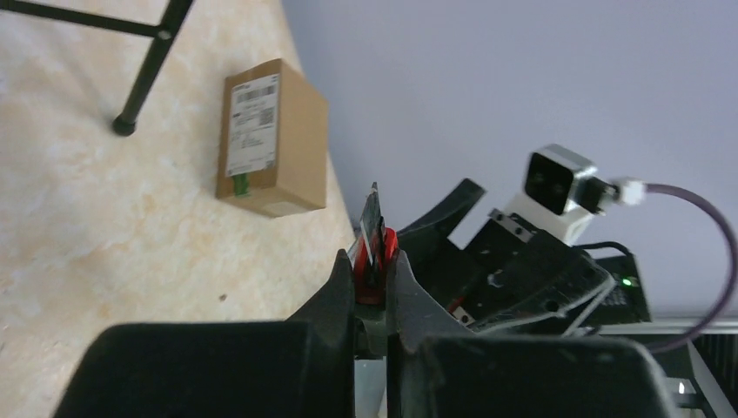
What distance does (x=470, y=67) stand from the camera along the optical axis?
2.281 ft

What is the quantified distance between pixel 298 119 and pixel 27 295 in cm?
33.1

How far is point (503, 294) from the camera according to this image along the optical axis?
10.33 inches

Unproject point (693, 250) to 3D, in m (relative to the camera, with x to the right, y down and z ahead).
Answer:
(0.624, 0.081, 0.729)

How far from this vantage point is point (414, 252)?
0.286m

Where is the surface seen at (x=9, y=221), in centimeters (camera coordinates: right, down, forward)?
(-27.8, 1.0, 28.2)

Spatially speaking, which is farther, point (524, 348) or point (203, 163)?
point (203, 163)

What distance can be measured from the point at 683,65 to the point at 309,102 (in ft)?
1.974

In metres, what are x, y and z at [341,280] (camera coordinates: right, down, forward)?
(-0.010, 0.021, 0.109)

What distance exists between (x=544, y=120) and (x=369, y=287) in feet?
2.255

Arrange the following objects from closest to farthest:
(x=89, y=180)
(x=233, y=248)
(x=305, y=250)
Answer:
(x=89, y=180) → (x=233, y=248) → (x=305, y=250)

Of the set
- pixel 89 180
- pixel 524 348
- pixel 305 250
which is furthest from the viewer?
pixel 305 250

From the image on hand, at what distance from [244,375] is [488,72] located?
29.23 inches

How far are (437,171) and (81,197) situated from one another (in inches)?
24.37

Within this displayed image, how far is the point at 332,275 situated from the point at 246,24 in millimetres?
596

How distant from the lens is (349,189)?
0.884 metres

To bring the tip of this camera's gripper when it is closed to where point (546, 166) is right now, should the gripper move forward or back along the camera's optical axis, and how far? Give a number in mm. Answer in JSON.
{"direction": "forward", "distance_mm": 128}

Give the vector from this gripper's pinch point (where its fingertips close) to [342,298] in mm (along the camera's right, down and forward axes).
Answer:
(-8, 3, -54)

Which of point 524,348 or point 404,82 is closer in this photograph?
point 524,348

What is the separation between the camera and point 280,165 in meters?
0.456

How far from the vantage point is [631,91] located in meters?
0.637

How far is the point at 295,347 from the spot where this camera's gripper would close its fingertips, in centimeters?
11.1

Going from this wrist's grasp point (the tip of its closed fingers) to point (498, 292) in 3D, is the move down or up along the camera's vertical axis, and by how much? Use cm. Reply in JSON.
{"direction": "down", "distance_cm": 3.9}

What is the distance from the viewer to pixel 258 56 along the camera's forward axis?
0.605 meters

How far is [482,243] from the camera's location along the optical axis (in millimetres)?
285

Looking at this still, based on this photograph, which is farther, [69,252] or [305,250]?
[305,250]

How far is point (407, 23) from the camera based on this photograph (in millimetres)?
692
